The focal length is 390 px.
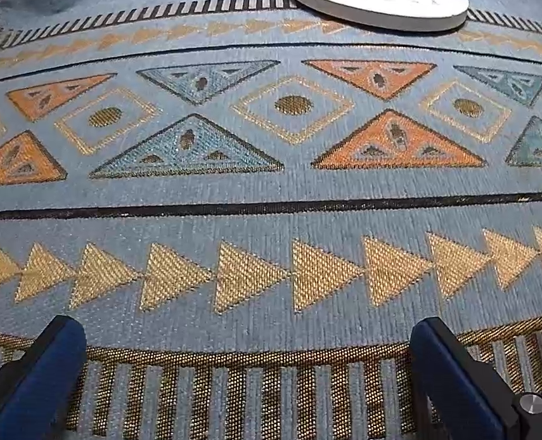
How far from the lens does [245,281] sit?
5.08 inches

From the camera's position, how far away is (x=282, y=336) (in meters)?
0.118

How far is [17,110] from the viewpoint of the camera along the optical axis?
19.3cm

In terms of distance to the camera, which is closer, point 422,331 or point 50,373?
point 50,373

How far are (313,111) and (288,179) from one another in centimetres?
4.6

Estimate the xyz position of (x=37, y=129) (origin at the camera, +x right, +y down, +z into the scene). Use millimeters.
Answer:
(-126, -49, 180)

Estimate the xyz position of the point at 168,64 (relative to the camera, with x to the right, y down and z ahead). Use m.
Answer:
(-0.060, -0.092, 0.211)

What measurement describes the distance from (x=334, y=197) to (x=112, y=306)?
0.300 feet

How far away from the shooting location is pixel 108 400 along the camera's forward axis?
0.103m

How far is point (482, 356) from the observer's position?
11.0 cm

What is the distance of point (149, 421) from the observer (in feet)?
0.329

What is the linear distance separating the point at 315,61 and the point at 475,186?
0.374ft

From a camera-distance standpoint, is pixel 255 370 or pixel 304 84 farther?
pixel 304 84

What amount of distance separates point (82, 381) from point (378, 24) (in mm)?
255

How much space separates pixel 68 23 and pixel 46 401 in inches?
11.84

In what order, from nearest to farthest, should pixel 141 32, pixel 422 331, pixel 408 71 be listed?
pixel 422 331
pixel 408 71
pixel 141 32

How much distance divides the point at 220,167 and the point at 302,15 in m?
0.156

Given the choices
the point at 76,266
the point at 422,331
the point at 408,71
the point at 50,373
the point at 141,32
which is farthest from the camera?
the point at 141,32

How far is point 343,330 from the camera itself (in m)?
0.119

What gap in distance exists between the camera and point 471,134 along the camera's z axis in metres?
0.174

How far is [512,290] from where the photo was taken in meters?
0.124

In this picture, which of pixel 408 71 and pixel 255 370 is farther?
pixel 408 71

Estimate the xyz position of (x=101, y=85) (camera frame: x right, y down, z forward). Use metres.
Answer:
(-0.097, -0.078, 0.201)
